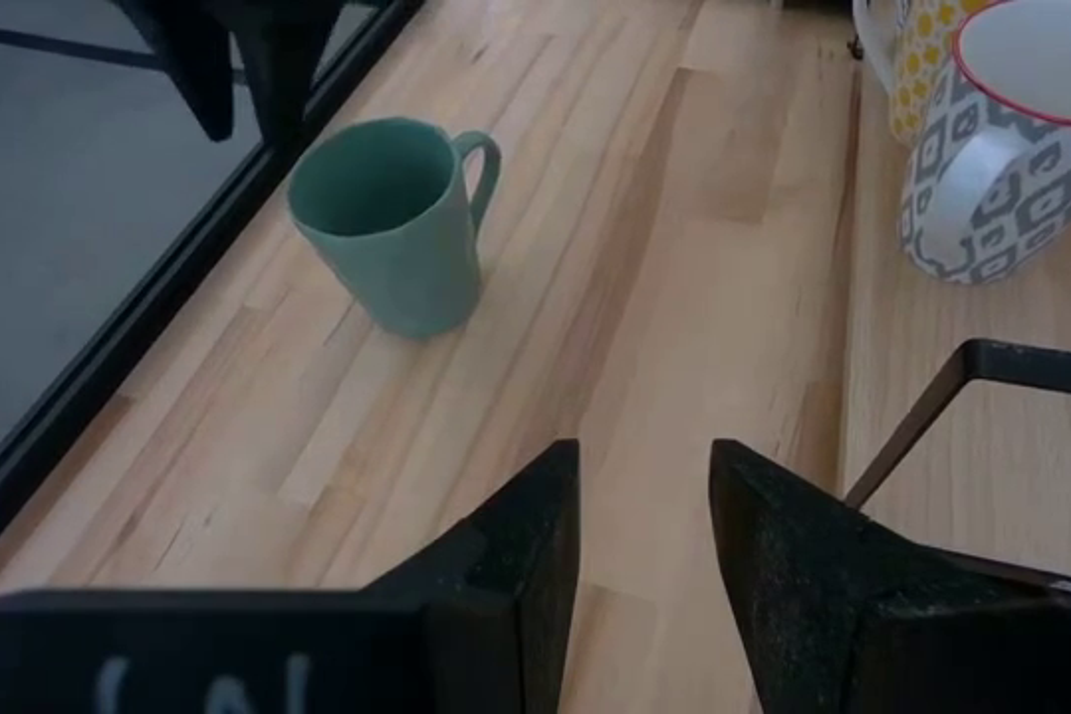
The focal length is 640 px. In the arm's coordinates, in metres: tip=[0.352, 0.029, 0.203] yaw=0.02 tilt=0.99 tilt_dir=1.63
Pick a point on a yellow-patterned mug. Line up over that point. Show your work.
Yellow-patterned mug: pixel (907, 50)
Where the gripper would land: (650, 692)
Error right in the image ≈ 0.151 m
Error up in the image ≈ 0.292 m
Image right, in the arm's axes = (cos(yaw), sin(yaw)) = (cos(0.02), sin(0.02)) = (1.000, 0.020)
Image up, in the arm's axes = (-sin(yaw), cos(yaw)) = (-0.020, 1.000)
Move = error right × image right + error up × image up = 0.151 × (1.000, 0.020) + 0.292 × (-0.020, 1.000) = (0.145, 0.295) m
Target = tip + move = (0.352, 0.029) + (0.145, 0.295) = (0.497, 0.324) m
Distance to move = √(0.145² + 0.295²) = 0.329 m
Lined up before the move (within 0.02 m)? 0.329 ≥ 0.02, so no
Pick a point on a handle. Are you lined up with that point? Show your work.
Handle: pixel (992, 149)
Where the gripper would land: (650, 692)
Error right in the image ≈ 0.135 m
Error up in the image ≈ 0.158 m
Image right, in the arm's axes = (cos(yaw), sin(yaw)) = (cos(0.02), sin(0.02)) = (1.000, 0.020)
Image up, in the arm's axes = (-sin(yaw), cos(yaw)) = (-0.020, 1.000)
Move = error right × image right + error up × image up = 0.135 × (1.000, 0.020) + 0.158 × (-0.020, 1.000) = (0.132, 0.161) m
Target = tip + move = (0.352, 0.029) + (0.132, 0.161) = (0.484, 0.190) m
Distance to move = √(0.132² + 0.161²) = 0.208 m
Lined up (within 0.02 m)? 0.208 ≥ 0.02, so no
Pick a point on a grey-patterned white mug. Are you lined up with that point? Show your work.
Grey-patterned white mug: pixel (1062, 86)
Where the gripper would land: (650, 692)
Error right in the image ≈ 0.172 m
Error up in the image ≈ 0.191 m
Image right, in the arm's axes = (cos(yaw), sin(yaw)) = (cos(0.02), sin(0.02)) = (1.000, 0.020)
Image up, in the arm's axes = (-sin(yaw), cos(yaw)) = (-0.020, 1.000)
Move = error right × image right + error up × image up = 0.172 × (1.000, 0.020) + 0.191 × (-0.020, 1.000) = (0.168, 0.194) m
Target = tip + move = (0.352, 0.029) + (0.168, 0.194) = (0.520, 0.223) m
Distance to move = √(0.168² + 0.194²) = 0.257 m
Lined up (within 0.02 m)? 0.257 ≥ 0.02, so no
